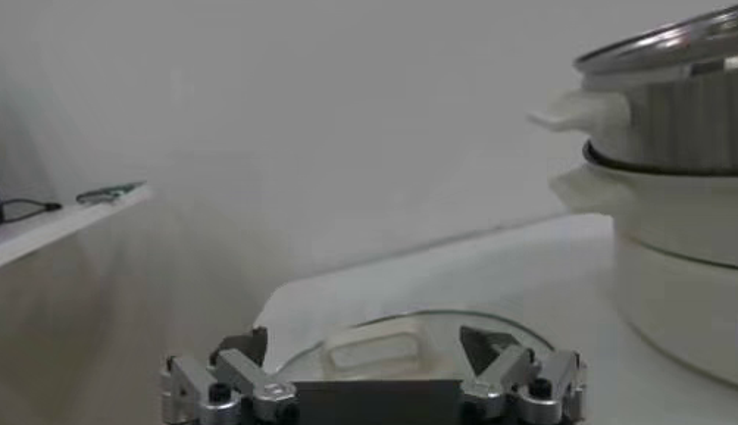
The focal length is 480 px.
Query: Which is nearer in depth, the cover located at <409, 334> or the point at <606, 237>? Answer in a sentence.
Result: Checking the cover located at <409, 334> against the point at <606, 237>, the one with less depth is the cover located at <409, 334>.
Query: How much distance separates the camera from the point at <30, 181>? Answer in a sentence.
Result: The camera sees the point at <30, 181> at a depth of 758 millimeters.
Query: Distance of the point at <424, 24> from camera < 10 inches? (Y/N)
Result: N.
